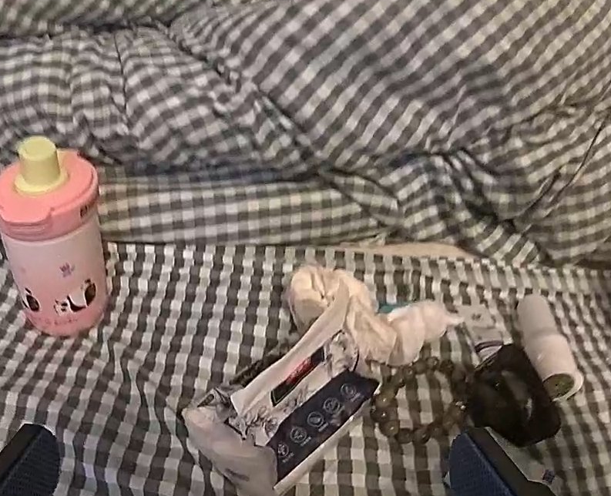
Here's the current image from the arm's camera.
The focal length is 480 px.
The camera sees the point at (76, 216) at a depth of 29.9 cm.
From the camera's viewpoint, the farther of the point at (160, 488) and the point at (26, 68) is the point at (26, 68).
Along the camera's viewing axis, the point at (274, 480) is 25.4 cm out.
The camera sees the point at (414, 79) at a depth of 37.7 cm.
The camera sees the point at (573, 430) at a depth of 31.6 cm.
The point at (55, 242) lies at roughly 29.9 cm from the camera.
